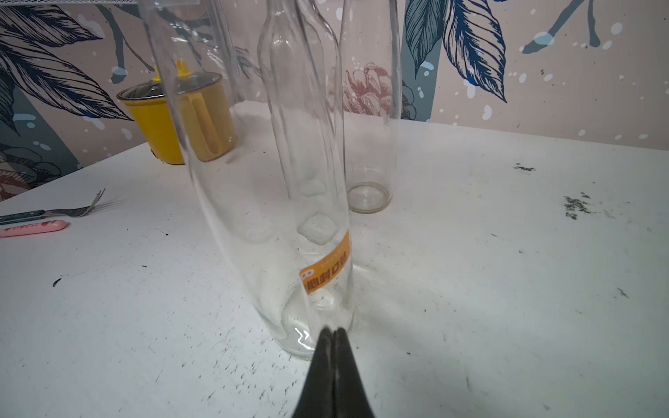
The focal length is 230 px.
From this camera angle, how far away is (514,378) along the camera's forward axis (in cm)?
17.2

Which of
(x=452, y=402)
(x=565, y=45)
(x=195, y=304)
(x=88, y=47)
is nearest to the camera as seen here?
(x=452, y=402)

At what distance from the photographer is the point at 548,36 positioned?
410 mm

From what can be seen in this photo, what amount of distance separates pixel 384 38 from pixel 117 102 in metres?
0.68

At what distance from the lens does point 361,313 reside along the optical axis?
21.6 centimetres

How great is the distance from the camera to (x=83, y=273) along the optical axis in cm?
27.5

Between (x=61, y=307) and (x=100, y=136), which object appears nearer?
(x=61, y=307)

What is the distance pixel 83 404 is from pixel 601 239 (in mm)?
505

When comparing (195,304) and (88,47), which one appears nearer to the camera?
(195,304)

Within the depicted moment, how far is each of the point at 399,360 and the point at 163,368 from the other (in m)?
0.19

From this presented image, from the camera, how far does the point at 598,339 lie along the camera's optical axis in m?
0.19

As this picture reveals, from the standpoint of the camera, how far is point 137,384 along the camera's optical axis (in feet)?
0.61

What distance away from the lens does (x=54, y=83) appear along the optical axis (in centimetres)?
47.6

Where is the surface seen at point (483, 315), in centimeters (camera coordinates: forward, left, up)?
(20.7, -13.3, -9.0)

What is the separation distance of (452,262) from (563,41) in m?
0.45

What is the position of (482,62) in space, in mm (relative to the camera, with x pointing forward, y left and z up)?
(470, -300, 268)

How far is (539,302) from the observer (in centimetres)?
21.2

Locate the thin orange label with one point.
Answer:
[328,265]
